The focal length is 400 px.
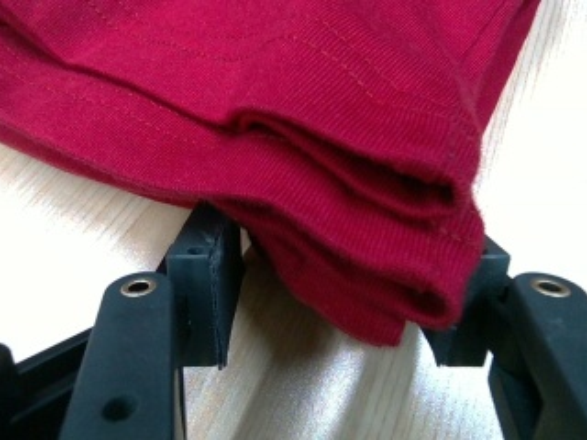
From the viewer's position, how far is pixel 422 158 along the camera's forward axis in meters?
0.064

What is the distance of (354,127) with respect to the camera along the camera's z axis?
0.069 meters

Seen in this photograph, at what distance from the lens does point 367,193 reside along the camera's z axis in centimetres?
6.9

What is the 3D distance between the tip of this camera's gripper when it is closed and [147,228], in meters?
0.051

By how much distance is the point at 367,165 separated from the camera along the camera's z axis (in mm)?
70

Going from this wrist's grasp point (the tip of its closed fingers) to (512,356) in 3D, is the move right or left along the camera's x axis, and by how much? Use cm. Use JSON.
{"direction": "right", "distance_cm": 2.9}

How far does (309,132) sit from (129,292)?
0.139 ft

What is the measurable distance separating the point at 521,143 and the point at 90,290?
0.140m

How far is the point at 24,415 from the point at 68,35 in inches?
3.74

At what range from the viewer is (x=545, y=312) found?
0.063m

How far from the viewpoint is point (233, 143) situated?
3.29 inches

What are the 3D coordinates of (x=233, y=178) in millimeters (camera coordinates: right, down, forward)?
(-11, -8, 76)

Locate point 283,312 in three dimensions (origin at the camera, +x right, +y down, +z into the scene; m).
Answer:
(-0.003, 0.025, 0.105)

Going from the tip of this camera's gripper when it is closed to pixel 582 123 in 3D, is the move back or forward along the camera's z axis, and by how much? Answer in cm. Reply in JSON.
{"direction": "forward", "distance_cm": 2.2}

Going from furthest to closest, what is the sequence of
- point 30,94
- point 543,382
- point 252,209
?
point 30,94 → point 252,209 → point 543,382

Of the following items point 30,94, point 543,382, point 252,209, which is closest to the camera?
point 543,382

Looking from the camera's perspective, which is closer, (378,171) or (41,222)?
(378,171)

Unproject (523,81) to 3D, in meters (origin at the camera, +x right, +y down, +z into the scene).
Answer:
(0.083, -0.050, 0.145)

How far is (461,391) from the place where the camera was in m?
0.098

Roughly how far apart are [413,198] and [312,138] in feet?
0.068

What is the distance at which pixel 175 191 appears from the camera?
8.5cm

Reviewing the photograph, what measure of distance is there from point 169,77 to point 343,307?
0.070m

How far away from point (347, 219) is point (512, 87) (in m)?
0.112

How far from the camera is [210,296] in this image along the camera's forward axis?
0.072 meters

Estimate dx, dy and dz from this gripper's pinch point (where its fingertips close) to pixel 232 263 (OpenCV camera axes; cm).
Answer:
(-2.1, 0.2, -2.7)

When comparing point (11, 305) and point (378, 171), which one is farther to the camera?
point (11, 305)
